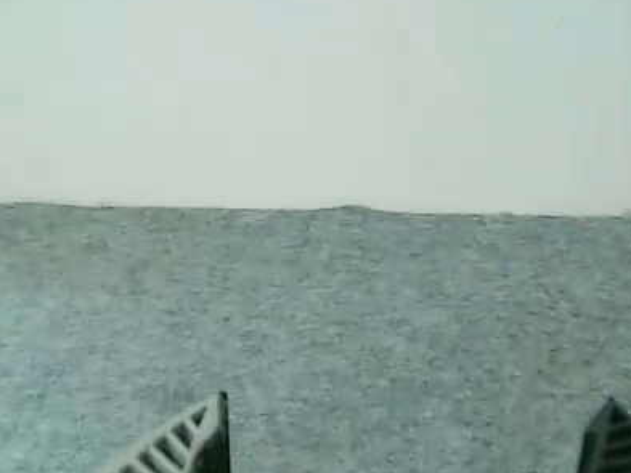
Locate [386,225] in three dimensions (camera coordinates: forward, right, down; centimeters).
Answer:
(49.9, 4.8, -0.8)

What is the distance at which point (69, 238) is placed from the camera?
52.3 centimetres

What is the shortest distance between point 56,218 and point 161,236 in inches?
3.71

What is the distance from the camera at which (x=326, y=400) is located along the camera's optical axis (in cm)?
36.8

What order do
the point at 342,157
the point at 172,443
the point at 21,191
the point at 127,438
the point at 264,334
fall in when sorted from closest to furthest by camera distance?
the point at 172,443 → the point at 127,438 → the point at 264,334 → the point at 342,157 → the point at 21,191

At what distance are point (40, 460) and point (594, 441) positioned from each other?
313 millimetres

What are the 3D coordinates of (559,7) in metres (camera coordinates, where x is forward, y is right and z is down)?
(0.427, 0.139, -0.130)

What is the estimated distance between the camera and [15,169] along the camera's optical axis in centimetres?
56.2

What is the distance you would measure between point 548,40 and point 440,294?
16.1 cm

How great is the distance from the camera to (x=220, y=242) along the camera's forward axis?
50.1 centimetres

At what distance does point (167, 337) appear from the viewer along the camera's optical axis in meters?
0.42

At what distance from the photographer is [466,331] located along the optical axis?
15.83 inches

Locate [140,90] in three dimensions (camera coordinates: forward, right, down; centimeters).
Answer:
(50.6, -12.1, -10.0)

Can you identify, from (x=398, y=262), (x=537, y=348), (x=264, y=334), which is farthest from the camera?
(x=398, y=262)

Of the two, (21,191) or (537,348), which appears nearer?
(537,348)

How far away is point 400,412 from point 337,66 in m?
0.23

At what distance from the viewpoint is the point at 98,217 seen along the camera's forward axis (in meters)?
0.55

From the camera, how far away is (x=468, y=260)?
1.501 ft

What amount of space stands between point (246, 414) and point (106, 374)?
9.0 centimetres

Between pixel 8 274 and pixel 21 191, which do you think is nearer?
pixel 8 274

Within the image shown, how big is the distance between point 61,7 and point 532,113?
0.31 m

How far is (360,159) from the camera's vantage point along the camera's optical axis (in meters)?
0.50
